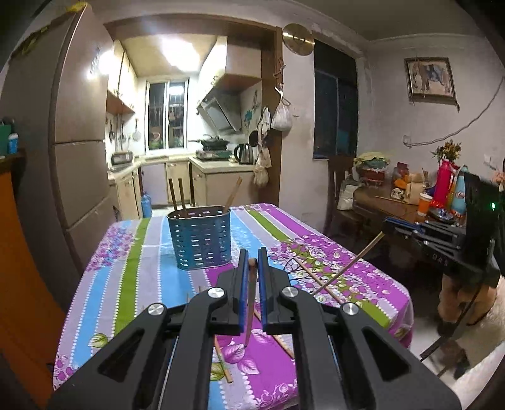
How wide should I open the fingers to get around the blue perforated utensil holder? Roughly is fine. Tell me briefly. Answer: It measures about 6 inches.
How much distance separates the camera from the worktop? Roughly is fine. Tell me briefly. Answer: Roughly 16 inches.
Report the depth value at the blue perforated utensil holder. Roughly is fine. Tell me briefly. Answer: Roughly 17 inches from the viewpoint.
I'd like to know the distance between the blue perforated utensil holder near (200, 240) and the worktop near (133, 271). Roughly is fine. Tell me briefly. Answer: The distance is about 8 inches.
